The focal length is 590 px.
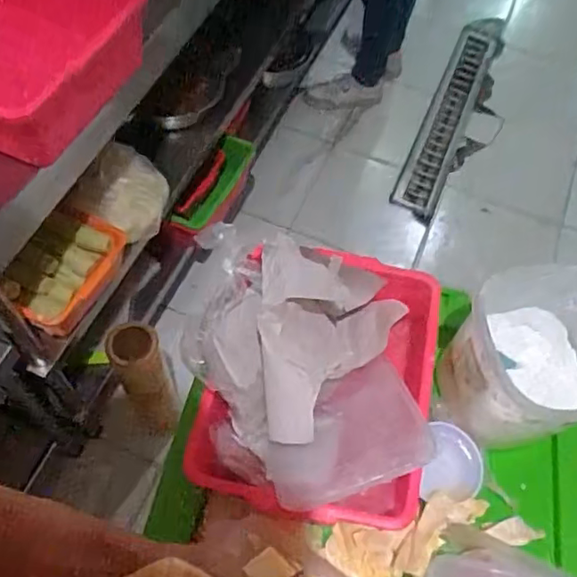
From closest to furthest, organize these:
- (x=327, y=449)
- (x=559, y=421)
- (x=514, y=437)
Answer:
(x=559, y=421), (x=327, y=449), (x=514, y=437)

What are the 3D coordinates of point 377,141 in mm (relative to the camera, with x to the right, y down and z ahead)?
(326, -541, 2160)

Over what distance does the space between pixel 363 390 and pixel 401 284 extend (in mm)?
139

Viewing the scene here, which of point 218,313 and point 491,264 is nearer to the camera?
point 218,313

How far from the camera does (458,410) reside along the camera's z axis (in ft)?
2.267

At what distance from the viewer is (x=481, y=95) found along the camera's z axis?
2.279 meters

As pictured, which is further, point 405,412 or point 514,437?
point 514,437

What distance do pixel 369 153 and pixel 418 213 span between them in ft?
0.923

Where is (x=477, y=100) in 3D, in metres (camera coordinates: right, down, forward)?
(0.733, -0.729, 2.275)

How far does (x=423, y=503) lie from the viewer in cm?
64.2

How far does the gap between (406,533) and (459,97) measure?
199.3 cm

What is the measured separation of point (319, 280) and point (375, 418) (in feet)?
0.540

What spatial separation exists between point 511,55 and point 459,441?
2.107 m

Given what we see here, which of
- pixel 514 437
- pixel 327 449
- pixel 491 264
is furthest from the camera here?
pixel 491 264

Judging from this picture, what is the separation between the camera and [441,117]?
221.9cm

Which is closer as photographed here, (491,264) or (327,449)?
(327,449)

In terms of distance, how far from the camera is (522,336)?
711 millimetres

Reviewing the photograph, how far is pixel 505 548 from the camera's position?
2.028 ft

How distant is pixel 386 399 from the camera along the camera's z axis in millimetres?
657

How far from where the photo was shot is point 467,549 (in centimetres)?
63.4

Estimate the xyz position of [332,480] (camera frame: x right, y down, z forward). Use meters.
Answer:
(0.046, 0.199, 0.609)

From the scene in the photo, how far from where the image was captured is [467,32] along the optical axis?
257.4 centimetres

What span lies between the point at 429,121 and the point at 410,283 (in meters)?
1.665
